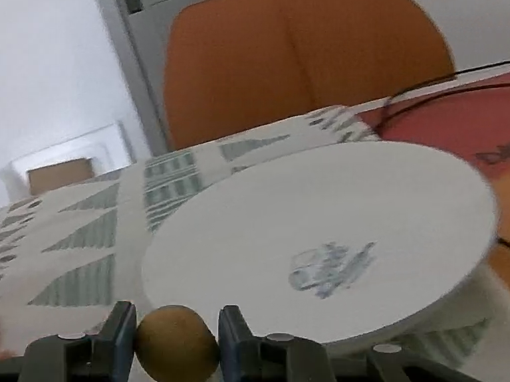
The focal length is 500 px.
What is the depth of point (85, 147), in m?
1.805
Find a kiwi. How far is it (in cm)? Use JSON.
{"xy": [178, 347], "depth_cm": 11.8}
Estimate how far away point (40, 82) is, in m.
1.736
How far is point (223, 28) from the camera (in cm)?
77.9
